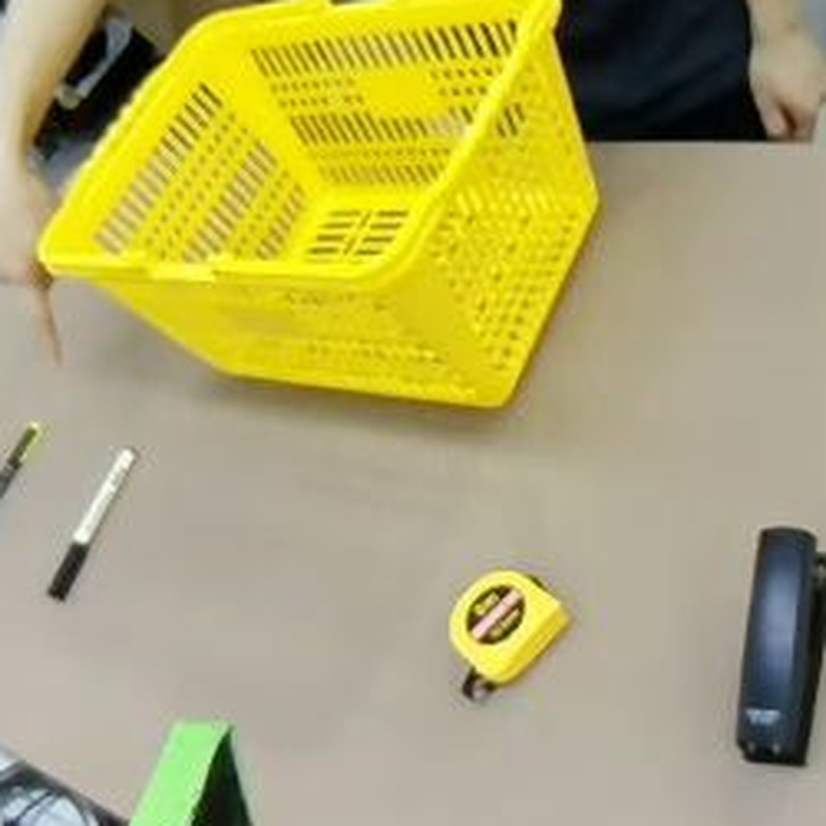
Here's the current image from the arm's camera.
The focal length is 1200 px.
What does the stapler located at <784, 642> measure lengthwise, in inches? Approx. 4.7 in.
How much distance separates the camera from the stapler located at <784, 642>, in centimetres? Approx. 57.4 cm.
